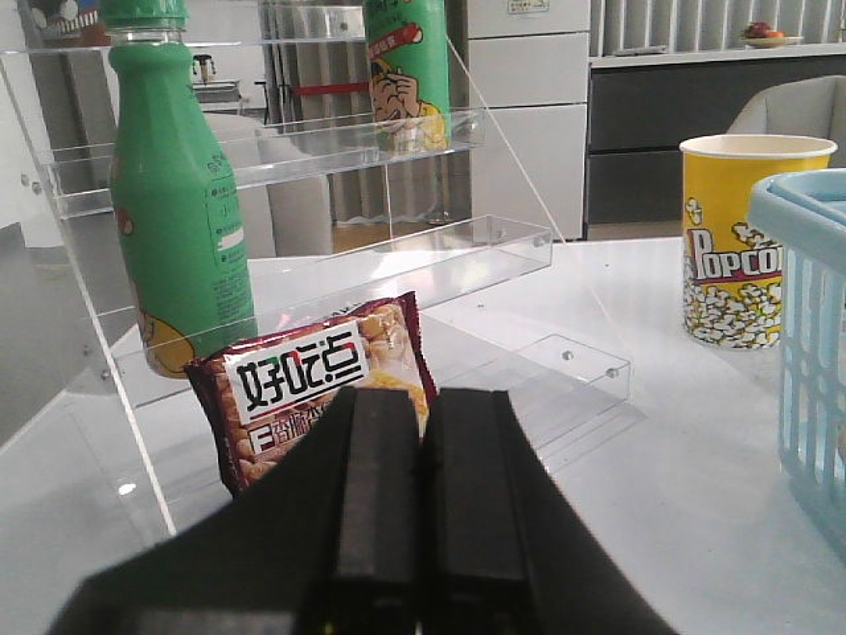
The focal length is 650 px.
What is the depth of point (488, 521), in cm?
7.8
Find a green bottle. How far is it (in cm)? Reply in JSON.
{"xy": [175, 197], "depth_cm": 33.9}
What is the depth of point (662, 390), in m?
0.525
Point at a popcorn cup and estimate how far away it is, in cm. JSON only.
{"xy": [732, 263], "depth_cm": 55.5}
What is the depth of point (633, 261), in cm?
83.1
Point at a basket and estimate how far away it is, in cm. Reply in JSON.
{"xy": [797, 205], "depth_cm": 32.2}
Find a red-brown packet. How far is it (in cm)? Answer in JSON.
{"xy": [262, 389], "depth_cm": 34.2}
